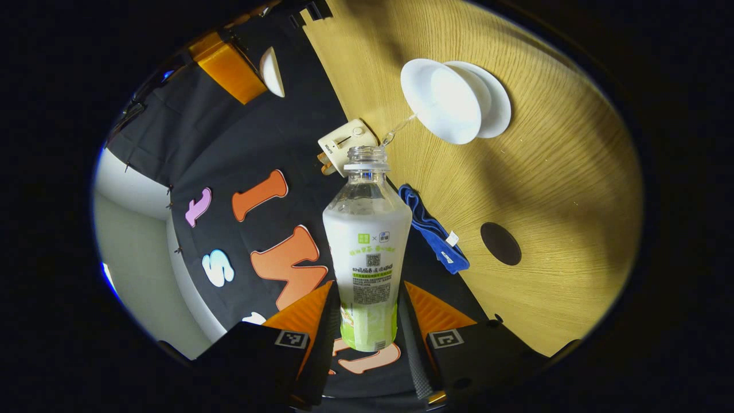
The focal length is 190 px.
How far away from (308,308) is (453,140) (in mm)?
171

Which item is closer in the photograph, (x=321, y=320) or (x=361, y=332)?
(x=321, y=320)

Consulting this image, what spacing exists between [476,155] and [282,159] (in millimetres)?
697

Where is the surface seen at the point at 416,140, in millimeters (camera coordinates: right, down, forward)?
(92, -143, 306)

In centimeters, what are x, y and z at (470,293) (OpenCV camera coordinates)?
(36.5, 33.4, 50.4)

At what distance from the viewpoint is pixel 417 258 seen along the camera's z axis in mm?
569

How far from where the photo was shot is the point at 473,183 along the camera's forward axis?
0.228 meters

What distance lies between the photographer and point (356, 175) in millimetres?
109

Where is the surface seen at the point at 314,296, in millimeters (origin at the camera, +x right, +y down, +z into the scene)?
(-36, 70, 112)

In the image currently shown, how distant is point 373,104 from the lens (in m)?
0.345

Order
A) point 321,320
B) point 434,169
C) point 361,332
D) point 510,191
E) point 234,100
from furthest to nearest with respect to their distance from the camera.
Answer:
1. point 234,100
2. point 434,169
3. point 510,191
4. point 361,332
5. point 321,320

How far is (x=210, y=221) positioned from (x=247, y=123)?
1.882 feet

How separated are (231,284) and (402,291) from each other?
2.784 feet

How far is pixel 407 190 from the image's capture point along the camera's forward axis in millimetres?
531

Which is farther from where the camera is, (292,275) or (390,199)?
(292,275)

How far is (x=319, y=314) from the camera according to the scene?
0.091 metres

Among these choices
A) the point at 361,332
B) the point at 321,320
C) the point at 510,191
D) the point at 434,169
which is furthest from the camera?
the point at 434,169

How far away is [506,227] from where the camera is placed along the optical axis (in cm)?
20.5

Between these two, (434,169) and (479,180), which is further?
(434,169)

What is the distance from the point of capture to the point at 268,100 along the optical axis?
0.488 metres

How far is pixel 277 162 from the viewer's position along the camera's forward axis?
677mm

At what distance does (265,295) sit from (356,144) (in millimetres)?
692

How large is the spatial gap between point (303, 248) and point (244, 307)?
1.542 feet
